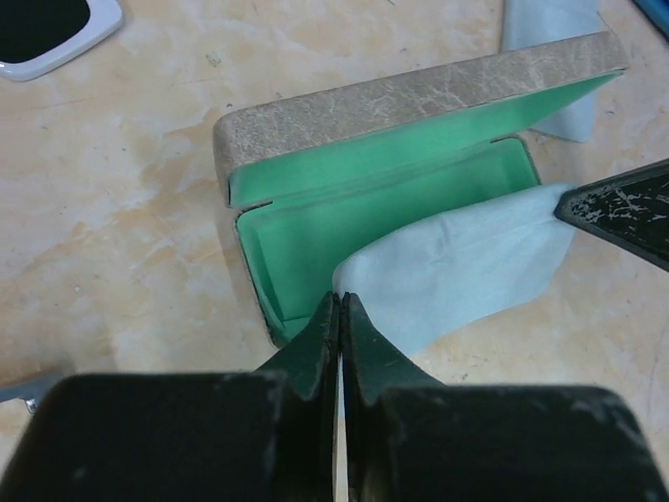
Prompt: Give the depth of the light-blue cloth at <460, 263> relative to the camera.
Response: 17.6 cm

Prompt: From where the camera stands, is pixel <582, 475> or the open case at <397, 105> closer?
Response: pixel <582, 475>

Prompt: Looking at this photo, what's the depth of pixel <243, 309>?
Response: 18.9 cm

